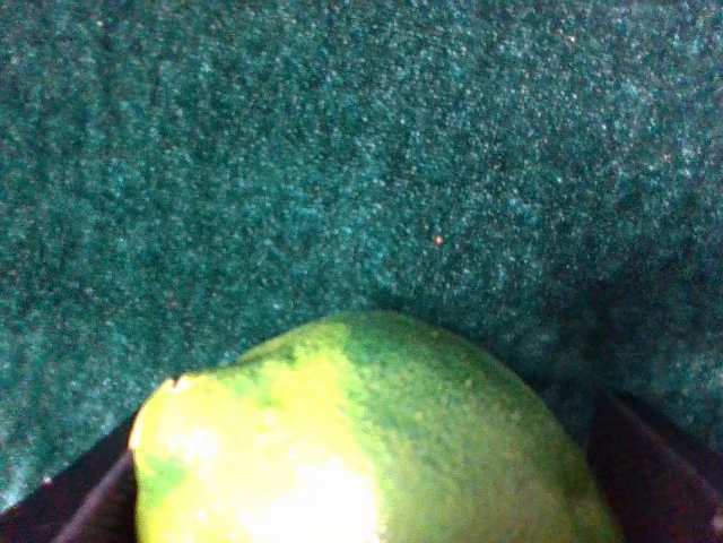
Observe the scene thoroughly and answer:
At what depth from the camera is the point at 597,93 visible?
5.25 inches

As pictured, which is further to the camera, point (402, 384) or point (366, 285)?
point (366, 285)

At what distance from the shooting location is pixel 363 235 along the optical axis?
0.437ft

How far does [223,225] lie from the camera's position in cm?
13.0

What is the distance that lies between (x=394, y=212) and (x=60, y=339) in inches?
2.67

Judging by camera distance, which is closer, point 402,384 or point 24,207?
point 402,384

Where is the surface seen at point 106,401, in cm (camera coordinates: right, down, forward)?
(-4.9, 2.6, 13.4)

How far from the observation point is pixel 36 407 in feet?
0.43

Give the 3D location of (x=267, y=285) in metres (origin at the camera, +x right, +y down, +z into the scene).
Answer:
(-0.018, 0.003, 0.133)

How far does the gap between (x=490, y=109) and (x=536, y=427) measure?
6.6 centimetres

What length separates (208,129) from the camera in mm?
127

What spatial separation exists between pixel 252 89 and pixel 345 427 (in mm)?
72

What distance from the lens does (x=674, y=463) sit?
0.09 meters

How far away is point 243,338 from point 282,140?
3.9 cm

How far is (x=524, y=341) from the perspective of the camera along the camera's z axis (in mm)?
140

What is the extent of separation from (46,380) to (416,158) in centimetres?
8.2

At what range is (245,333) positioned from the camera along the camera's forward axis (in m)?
0.13

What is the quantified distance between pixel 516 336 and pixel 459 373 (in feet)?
0.18

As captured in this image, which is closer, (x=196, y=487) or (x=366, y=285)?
(x=196, y=487)

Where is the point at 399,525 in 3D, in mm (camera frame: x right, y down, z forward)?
(4, 28, 74)

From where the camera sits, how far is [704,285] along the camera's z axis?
0.467 ft
